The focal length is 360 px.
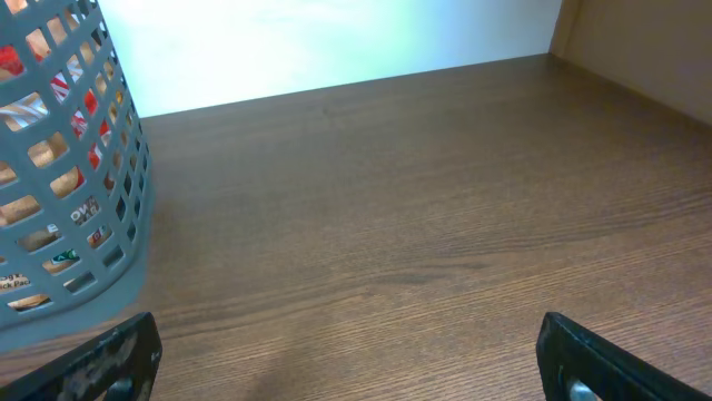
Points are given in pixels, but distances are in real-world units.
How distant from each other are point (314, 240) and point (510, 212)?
19.0 centimetres

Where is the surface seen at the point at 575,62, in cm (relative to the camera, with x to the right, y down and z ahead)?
(39.6, -24.2, 63.6)

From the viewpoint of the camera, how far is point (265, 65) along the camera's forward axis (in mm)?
573

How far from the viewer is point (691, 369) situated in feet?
0.744

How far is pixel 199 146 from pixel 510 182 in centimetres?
39.1

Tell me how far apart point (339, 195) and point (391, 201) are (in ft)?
0.179

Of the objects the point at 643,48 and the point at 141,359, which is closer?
the point at 141,359

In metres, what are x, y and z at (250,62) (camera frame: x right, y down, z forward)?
(-0.160, -0.213, 0.565)

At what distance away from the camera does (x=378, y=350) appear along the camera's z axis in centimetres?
24.9

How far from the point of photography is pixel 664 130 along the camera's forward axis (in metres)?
0.445

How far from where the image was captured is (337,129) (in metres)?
0.497

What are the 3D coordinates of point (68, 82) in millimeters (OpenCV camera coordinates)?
(-196, -80, 246)

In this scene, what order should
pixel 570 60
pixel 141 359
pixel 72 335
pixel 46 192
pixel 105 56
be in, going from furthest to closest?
pixel 570 60 → pixel 105 56 → pixel 72 335 → pixel 46 192 → pixel 141 359

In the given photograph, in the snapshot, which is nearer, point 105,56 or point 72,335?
point 72,335

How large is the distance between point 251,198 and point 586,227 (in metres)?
0.329

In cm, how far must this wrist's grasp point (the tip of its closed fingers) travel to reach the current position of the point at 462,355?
18.0

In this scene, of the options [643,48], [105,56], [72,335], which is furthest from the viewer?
[643,48]

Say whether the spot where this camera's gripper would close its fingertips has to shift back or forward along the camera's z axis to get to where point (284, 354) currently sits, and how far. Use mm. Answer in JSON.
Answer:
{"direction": "forward", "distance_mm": 157}

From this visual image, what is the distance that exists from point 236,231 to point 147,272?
0.274 ft

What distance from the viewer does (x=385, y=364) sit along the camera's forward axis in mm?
241

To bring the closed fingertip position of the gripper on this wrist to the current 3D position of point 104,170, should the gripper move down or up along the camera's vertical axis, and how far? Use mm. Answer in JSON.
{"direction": "up", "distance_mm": 56}

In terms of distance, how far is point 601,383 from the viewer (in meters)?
0.070

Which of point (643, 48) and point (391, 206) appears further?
point (643, 48)

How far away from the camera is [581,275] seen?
11.28 inches

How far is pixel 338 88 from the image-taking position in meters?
0.608

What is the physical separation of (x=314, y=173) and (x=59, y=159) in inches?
9.33

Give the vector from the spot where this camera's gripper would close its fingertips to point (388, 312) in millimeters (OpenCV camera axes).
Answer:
(27, 51, 177)
